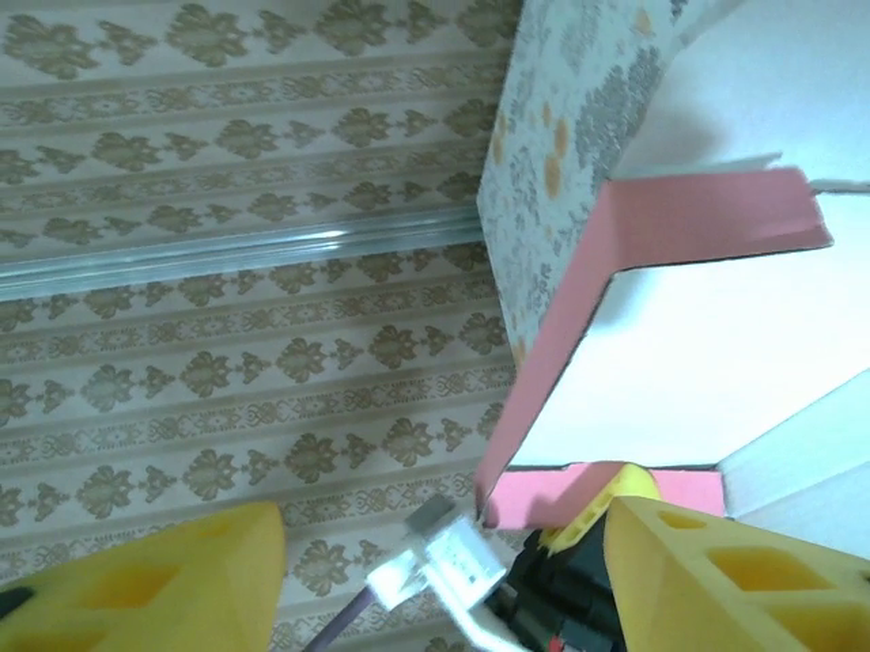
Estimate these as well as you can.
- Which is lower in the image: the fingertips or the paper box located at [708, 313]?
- the fingertips
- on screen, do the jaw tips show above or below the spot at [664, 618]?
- above
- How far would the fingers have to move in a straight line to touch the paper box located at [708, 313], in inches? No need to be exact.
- 4 in
